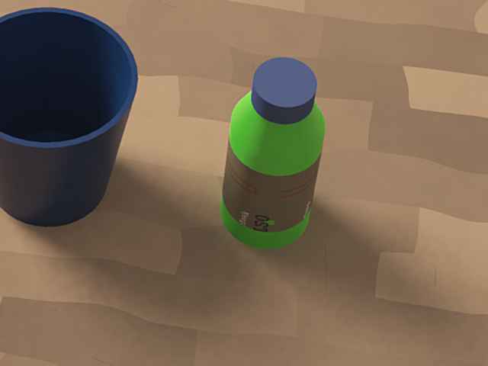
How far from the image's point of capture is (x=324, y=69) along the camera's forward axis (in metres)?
0.974

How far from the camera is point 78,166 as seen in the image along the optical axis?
84.9 cm

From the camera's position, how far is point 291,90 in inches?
32.58

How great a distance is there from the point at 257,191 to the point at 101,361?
0.111 meters

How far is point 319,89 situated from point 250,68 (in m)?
0.039

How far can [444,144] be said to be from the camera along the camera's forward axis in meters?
0.951

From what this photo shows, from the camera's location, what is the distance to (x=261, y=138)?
0.839m

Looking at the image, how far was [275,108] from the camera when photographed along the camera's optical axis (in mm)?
823

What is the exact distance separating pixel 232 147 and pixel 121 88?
0.210 ft

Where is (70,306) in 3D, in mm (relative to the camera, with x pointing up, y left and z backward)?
(-60, 85, -873)

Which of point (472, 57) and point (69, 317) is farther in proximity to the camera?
point (472, 57)

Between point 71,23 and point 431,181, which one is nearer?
point 71,23

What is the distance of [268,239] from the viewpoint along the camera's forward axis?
895mm

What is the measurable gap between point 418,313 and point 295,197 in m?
0.086

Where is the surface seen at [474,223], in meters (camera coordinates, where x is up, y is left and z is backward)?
(-0.021, -0.119, -0.922)

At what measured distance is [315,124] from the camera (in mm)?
845

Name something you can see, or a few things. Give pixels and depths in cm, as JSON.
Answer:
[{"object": "bottle", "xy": [273, 156], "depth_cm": 84.1}]

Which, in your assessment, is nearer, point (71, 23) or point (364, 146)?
point (71, 23)
